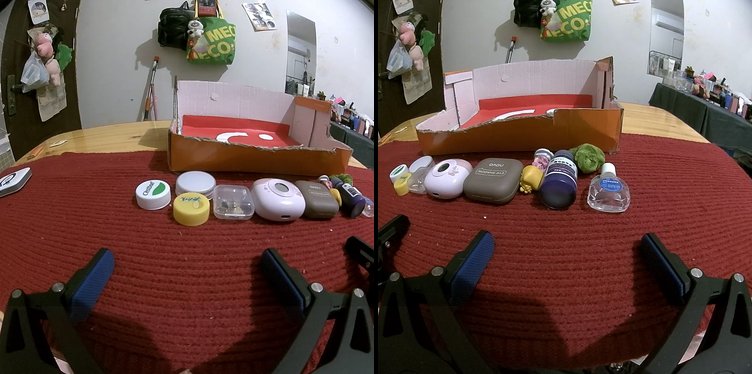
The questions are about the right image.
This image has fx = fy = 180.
* **nearer to lens (the cardboard box located at <521, 138> / point <441, 300>):** point <441, 300>
* **3D distance between the cardboard box located at <521, 138> and point <563, 208>:** 4 inches
* **point <479, 243> range from camera:** 3 inches
* **farther from viewpoint point <642, 167> vs point <599, 47>:** point <599, 47>
* **point <496, 137> depth:** 7 inches
* **point <563, 208> depth (from camera):** 5 inches
* **distance between point <650, 283> and point <642, 167>:** 5 inches
